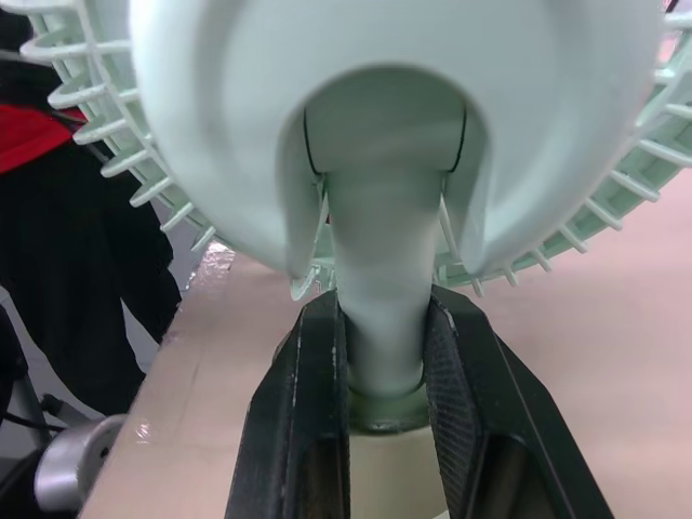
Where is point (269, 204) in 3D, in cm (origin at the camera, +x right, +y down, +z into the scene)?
(-1.0, -0.8, 5.7)

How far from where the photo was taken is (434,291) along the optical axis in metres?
0.086

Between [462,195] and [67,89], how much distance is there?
0.244 ft

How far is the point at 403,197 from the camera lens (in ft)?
0.212

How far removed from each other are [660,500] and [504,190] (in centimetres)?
16.5

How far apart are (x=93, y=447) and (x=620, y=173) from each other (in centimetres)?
37.9

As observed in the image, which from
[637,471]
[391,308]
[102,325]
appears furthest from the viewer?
[102,325]

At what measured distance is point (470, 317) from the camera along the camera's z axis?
2.89 inches

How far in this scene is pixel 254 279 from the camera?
0.283 meters

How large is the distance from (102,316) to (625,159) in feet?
2.718

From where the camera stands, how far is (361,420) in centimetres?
9.0

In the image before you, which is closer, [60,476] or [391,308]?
[391,308]

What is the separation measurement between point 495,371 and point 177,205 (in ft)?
0.233

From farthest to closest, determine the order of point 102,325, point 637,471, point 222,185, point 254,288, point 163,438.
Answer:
point 102,325, point 254,288, point 163,438, point 637,471, point 222,185

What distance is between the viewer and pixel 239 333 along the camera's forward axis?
245 millimetres

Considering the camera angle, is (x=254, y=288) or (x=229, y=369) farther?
(x=254, y=288)

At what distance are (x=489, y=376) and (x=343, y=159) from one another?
3.9cm

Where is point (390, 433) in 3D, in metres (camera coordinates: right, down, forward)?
(0.009, 0.035, 0.088)

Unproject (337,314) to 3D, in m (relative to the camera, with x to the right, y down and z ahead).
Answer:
(-0.002, 0.009, 0.079)

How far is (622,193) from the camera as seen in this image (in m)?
0.085

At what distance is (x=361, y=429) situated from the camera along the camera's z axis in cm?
8.9

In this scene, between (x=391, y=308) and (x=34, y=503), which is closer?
(x=391, y=308)

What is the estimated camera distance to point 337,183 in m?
0.065
